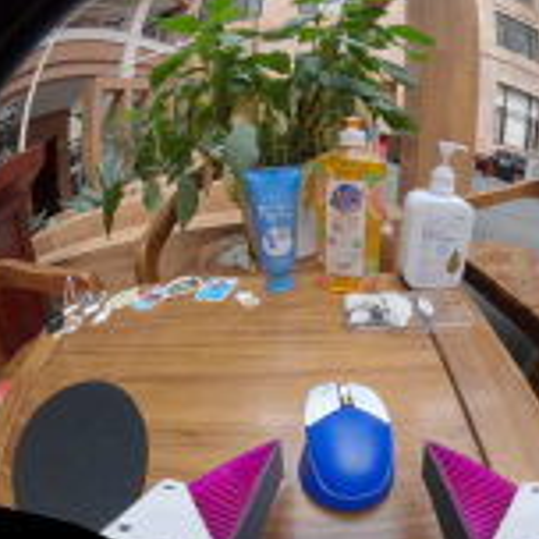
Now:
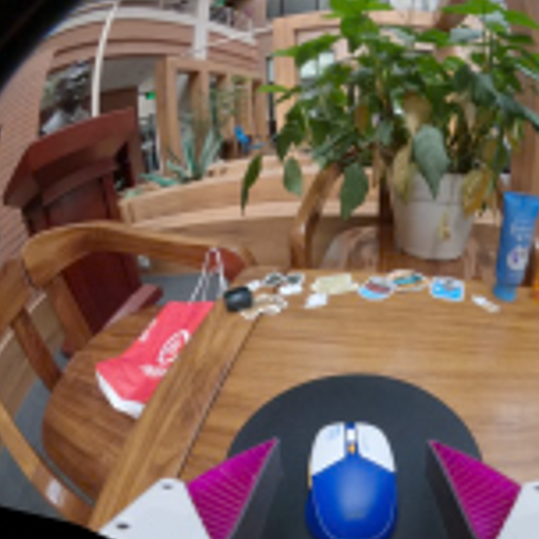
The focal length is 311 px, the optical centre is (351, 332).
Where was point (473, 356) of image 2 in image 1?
[194, 358]
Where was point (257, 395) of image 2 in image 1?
[39, 400]
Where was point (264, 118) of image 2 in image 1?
hidden
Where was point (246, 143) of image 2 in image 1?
hidden
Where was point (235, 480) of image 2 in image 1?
on the gripper
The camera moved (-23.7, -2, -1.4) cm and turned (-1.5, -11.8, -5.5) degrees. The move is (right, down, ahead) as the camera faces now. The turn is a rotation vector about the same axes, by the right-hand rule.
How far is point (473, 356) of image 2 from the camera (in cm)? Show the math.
In image 1: (194, 358)
Lens distortion: too large to triangulate
Estimated depth ≈ 33.1 cm
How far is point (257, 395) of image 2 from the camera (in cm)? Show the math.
In image 1: (39, 400)
Lens distortion: too large to triangulate
Estimated depth ≈ 29.4 cm
